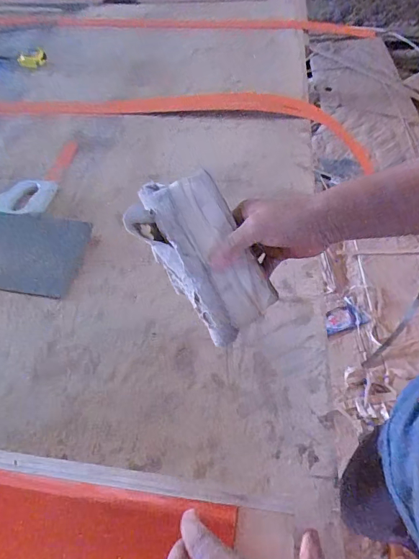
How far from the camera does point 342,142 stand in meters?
1.969

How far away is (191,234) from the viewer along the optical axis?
1.462ft

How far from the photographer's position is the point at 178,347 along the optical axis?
0.610 m

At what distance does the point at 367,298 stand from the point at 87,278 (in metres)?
1.201

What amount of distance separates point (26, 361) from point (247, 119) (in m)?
0.725

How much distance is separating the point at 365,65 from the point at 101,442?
2685mm

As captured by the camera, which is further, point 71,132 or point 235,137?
point 71,132

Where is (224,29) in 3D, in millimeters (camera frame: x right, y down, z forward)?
(44, -753, 1218)

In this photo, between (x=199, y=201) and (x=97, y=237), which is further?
(x=97, y=237)

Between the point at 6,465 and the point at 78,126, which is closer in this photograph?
the point at 6,465

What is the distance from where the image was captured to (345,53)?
8.087 ft

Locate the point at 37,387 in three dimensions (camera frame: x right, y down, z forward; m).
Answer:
(-0.248, 0.156, 0.588)

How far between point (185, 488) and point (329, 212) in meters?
0.296

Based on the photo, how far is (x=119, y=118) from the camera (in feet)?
3.350

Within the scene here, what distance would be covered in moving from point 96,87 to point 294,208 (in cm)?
108.5

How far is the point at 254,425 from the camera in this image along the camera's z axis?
53.6cm

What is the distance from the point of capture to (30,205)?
806mm

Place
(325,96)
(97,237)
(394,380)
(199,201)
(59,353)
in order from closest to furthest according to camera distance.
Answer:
(199,201) → (59,353) → (97,237) → (394,380) → (325,96)

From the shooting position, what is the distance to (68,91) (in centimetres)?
127.1

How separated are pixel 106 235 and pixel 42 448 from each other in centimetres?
36.8

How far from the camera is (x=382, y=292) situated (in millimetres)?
1571

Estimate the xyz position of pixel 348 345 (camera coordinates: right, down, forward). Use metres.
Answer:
(0.494, 0.236, 1.446)

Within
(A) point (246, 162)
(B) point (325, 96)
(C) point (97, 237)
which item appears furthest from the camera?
(B) point (325, 96)
